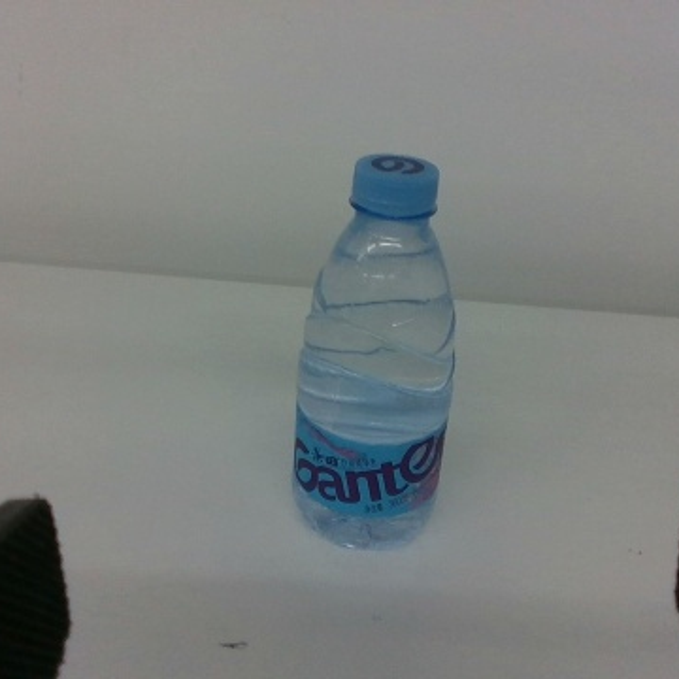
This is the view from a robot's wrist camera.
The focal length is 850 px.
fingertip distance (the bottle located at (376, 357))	21.2 cm.
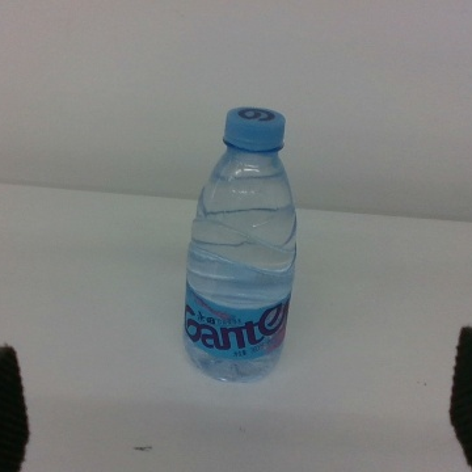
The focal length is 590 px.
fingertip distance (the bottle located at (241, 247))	21.2 cm.
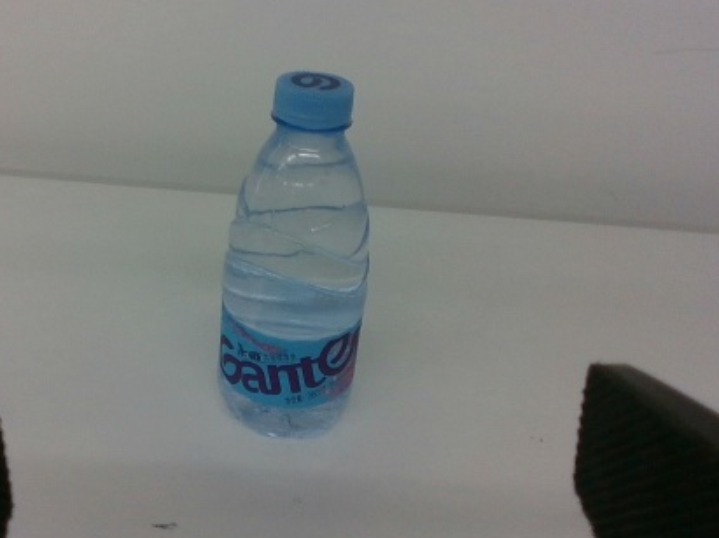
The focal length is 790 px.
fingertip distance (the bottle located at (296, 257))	21.3 cm.
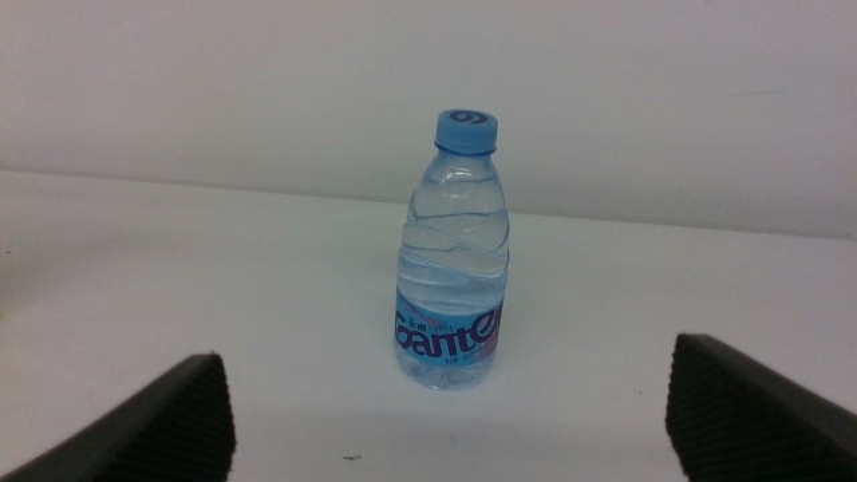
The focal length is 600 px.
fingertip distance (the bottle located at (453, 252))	21.3 cm.
